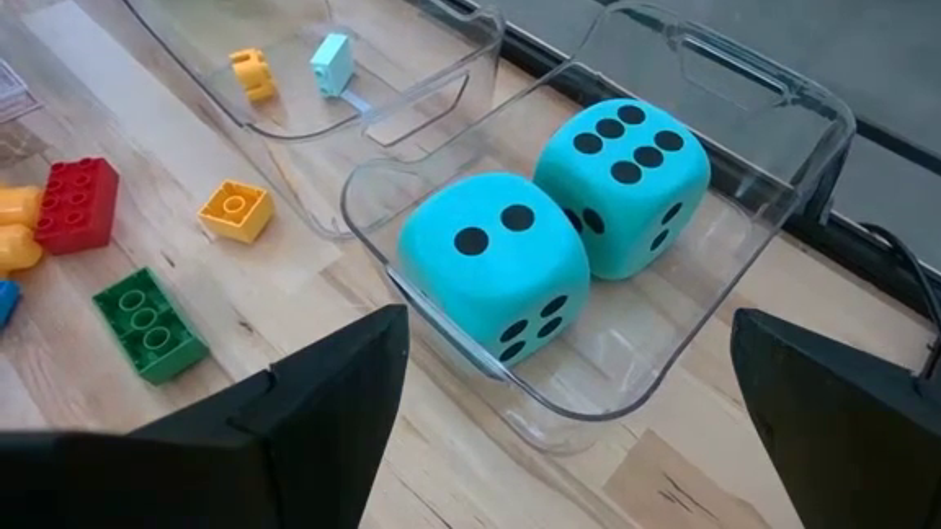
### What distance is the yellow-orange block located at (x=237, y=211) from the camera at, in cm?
Approx. 34.3 centimeters.

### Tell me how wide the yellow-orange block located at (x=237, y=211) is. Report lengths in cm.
Approx. 3.9 centimeters.

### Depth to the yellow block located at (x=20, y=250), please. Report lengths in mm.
Approx. 321 millimeters.

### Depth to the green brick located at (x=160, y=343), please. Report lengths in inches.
Approx. 11.8 inches.

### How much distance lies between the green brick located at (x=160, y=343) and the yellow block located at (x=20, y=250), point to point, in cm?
Approx. 11.6 centimeters.

